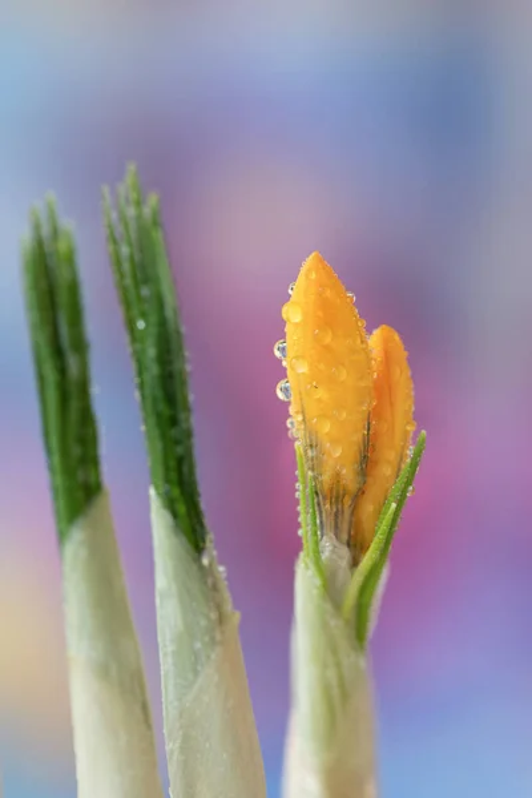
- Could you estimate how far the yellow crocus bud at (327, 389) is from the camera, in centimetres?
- Somewhere near 11.5 cm.
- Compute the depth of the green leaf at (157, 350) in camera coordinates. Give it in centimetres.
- 10.8 cm from the camera.
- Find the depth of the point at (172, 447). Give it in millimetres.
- 111 mm.
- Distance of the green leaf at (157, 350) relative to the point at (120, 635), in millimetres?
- ~24 mm
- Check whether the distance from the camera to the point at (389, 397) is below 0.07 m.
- No.
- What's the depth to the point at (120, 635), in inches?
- It's roughly 4.4 in from the lens.
